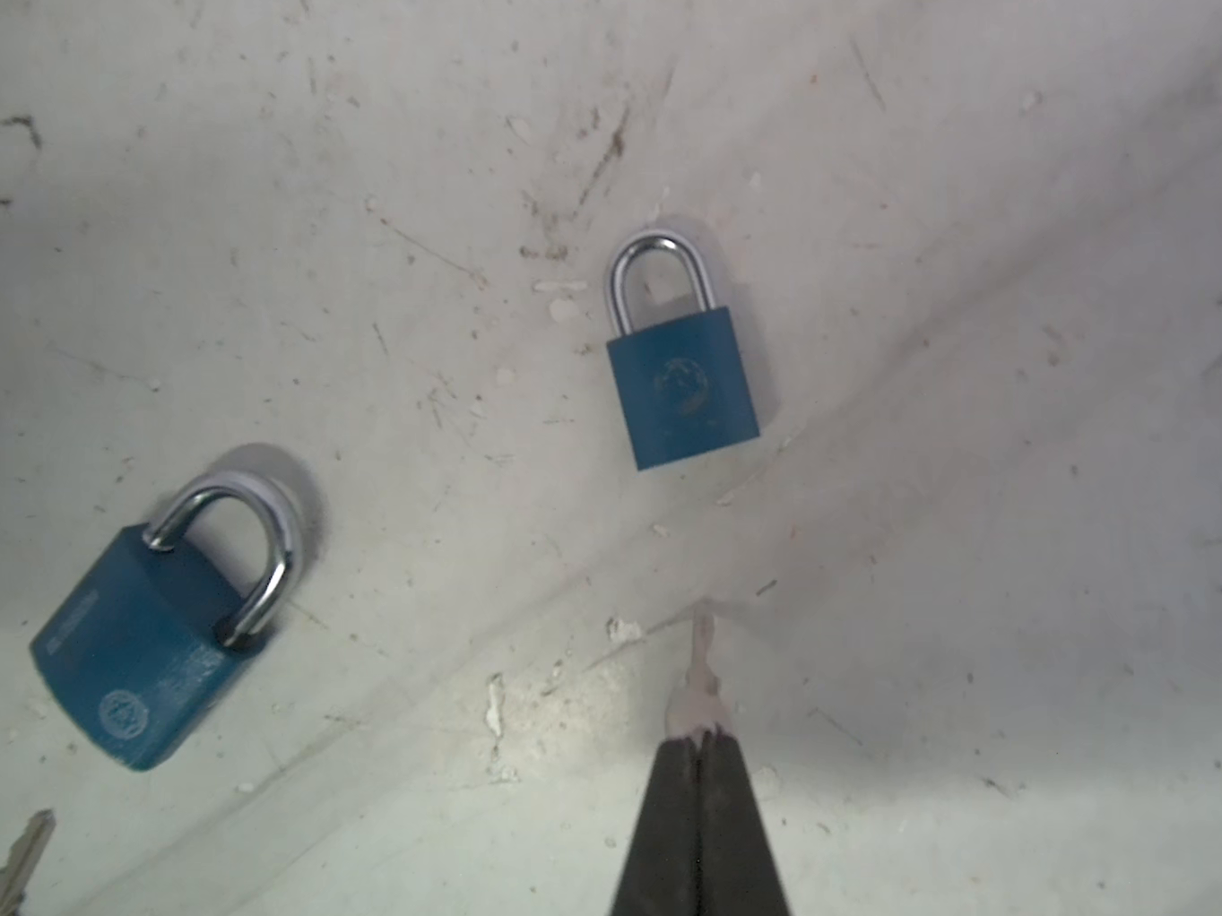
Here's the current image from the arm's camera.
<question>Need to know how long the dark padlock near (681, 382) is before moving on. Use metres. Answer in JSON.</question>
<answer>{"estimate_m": 0.041}</answer>
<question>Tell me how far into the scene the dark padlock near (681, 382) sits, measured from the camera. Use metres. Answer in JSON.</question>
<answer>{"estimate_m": 0.114}</answer>
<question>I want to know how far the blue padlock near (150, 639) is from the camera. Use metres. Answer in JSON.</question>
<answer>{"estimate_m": 0.125}</answer>
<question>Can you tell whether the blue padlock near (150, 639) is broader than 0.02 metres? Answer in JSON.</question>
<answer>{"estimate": true}</answer>
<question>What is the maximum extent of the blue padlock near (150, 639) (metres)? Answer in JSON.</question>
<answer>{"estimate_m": 0.063}</answer>
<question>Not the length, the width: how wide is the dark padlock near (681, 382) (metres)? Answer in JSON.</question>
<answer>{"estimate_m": 0.024}</answer>
